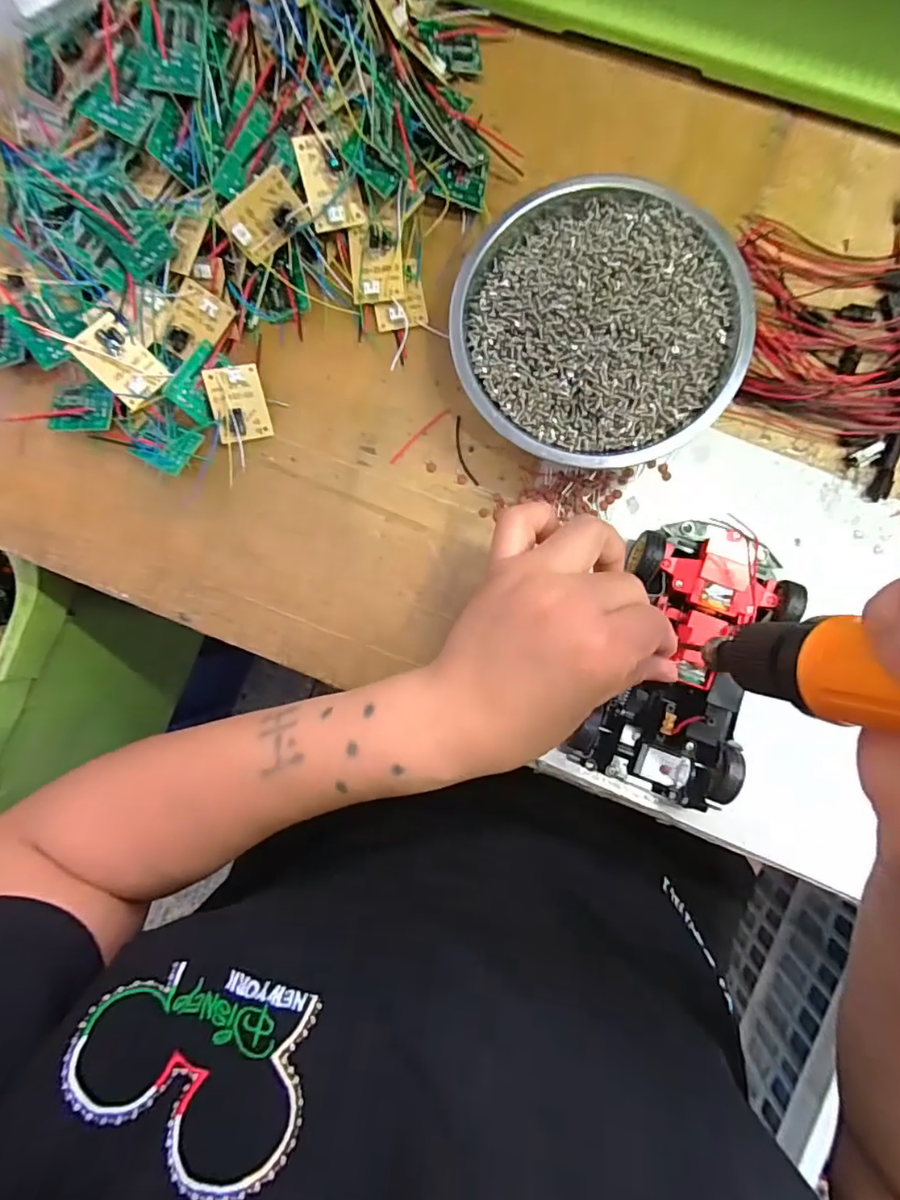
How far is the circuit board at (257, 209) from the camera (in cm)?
28.3
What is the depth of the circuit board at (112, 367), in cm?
29.7
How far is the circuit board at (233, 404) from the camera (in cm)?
31.5
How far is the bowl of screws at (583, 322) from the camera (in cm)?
29.3
